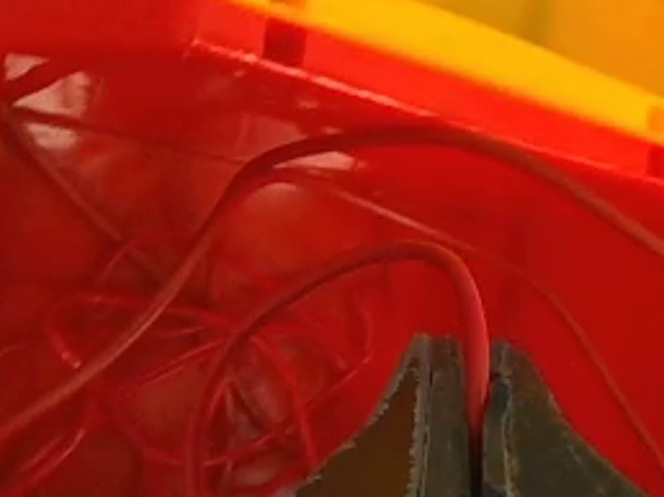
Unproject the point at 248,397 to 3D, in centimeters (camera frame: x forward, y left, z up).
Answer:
(24.2, 1.9, -3.5)

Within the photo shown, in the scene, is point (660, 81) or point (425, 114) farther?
point (660, 81)

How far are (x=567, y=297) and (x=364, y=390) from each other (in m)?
0.056

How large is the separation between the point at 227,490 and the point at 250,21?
0.387 ft

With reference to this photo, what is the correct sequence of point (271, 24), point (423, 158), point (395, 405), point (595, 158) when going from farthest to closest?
point (423, 158)
point (595, 158)
point (271, 24)
point (395, 405)

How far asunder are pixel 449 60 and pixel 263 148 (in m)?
0.063

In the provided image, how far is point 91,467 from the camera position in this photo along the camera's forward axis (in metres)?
0.225

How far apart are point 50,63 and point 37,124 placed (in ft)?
0.157

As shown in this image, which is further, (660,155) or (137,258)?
(137,258)

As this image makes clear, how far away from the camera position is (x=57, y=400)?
0.220 m

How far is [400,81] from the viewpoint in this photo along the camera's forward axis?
179mm

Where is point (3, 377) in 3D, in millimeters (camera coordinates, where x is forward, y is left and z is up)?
(217, 65, -26)

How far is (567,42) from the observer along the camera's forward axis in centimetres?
28.0

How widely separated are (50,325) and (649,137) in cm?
13.2

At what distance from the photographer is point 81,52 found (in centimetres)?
17.1

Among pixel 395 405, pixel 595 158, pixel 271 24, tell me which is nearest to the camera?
pixel 395 405

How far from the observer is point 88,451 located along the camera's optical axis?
22.5 cm

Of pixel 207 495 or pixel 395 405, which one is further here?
pixel 207 495

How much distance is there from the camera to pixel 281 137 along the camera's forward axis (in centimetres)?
22.3

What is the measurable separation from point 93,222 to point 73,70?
0.052 m

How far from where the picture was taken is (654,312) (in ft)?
0.749

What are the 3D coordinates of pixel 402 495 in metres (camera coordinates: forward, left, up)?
(0.089, -0.006, -0.022)

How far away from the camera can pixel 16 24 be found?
0.173 meters
